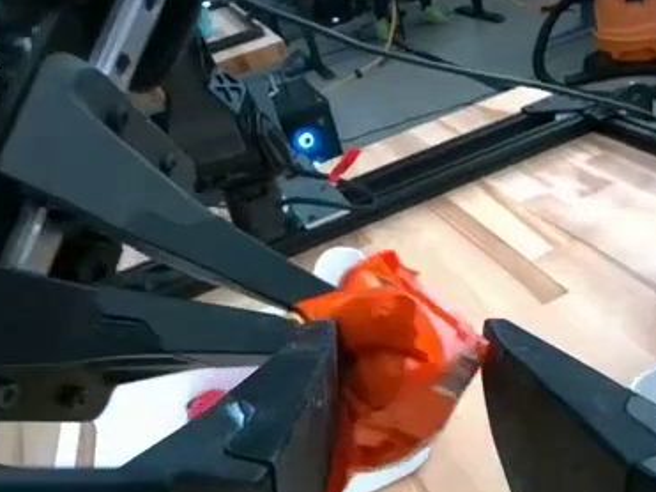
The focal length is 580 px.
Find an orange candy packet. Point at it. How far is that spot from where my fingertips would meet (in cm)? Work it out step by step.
Where the fingertips would meet: at (425, 351), depth ≈ 10.9 cm
Orange candy packet: at (412, 347), depth ≈ 10.0 cm
Ahead = object depth − fingertip depth = 10.0 − 10.9 = -0.9 cm
Right of the fingertips ≈ -0.3 cm
Down from the fingertips ≈ -0.2 cm
Distance = √(ahead² + right² + down²) = √((-0.9)² + (-0.3)² + (-0.2)²) = 1.0 cm
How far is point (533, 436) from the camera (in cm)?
8.4
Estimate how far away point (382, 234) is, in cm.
54.8
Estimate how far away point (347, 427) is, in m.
0.10
